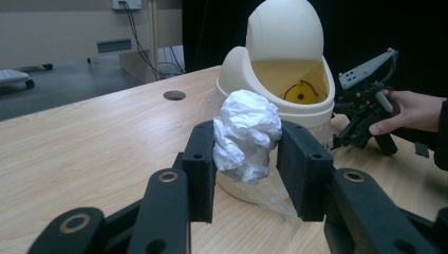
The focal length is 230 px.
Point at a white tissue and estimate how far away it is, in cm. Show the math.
Pixel: (247, 122)
Endpoints: (231, 176), (257, 95)
Span in pixels = sqrt((257 - 231)**2 + (176 - 95)**2) = 85 px
Actual span ~ 3.8 cm
Distance = focal length * actual span / span in pixels = 230 * 3.8 / 85 = 10.3 cm
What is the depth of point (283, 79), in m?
0.261
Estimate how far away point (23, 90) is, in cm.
163.0
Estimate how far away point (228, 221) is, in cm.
26.7
